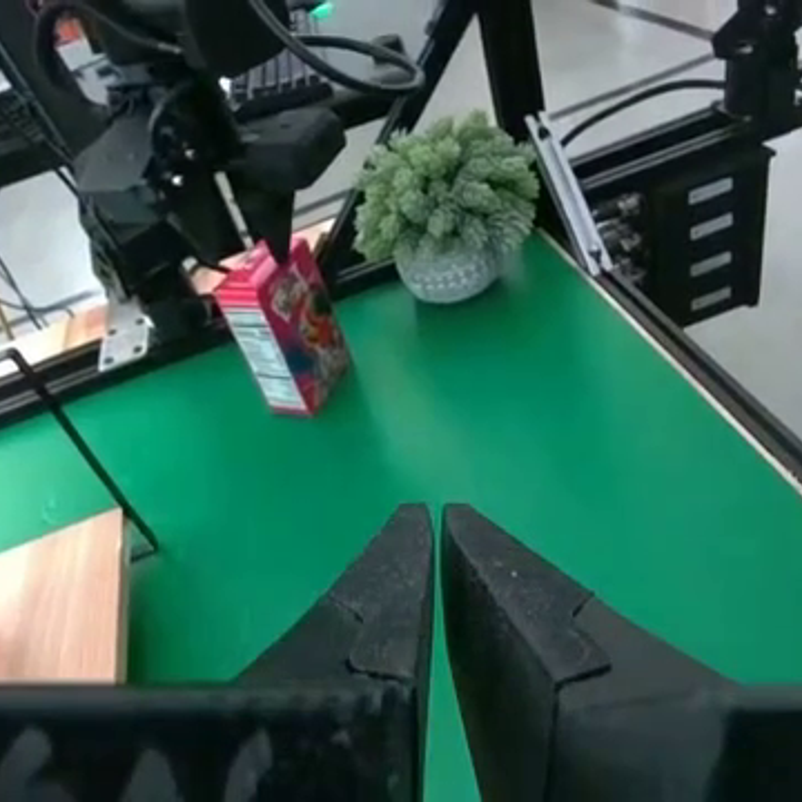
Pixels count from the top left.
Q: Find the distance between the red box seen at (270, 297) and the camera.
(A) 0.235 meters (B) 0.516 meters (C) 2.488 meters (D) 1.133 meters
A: B
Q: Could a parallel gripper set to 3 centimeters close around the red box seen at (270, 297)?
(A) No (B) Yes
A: A
